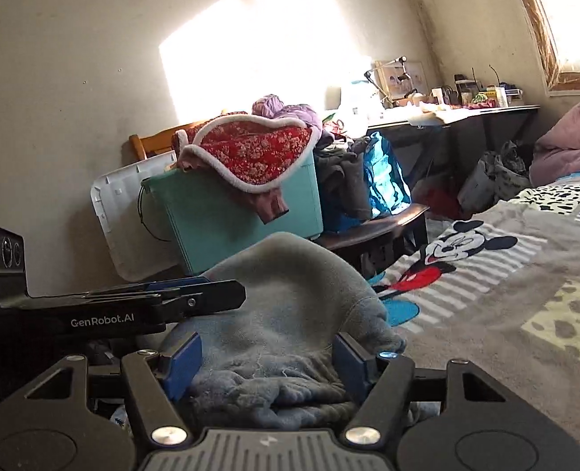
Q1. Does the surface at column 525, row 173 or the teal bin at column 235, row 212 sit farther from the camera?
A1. surface at column 525, row 173

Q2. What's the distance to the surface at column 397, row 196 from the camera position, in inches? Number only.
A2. 42.6

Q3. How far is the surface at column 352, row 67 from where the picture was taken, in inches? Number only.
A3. 57.4

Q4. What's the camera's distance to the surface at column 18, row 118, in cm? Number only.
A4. 90.1

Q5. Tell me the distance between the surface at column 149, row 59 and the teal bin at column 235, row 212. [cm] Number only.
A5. 80.8

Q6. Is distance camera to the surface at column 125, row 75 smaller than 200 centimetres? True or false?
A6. True.

